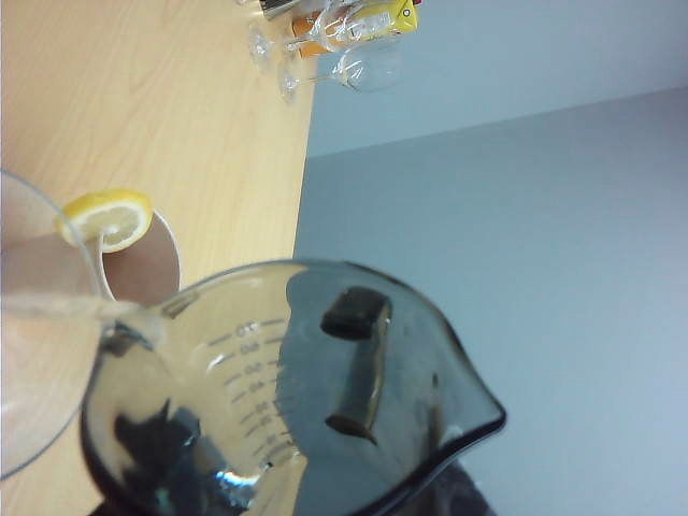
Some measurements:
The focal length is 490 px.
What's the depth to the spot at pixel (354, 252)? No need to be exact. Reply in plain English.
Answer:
The image puts the spot at pixel (354, 252) at a depth of 2.1 meters.
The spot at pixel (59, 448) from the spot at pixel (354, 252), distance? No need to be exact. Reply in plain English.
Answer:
The distance from the spot at pixel (59, 448) to the spot at pixel (354, 252) is 1.8 meters.
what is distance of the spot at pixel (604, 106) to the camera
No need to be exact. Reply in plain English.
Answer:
The distance from the camera to the spot at pixel (604, 106) is 2.2 meters.
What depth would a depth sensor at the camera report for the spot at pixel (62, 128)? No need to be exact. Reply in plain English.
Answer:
The image puts the spot at pixel (62, 128) at a depth of 0.4 meters.
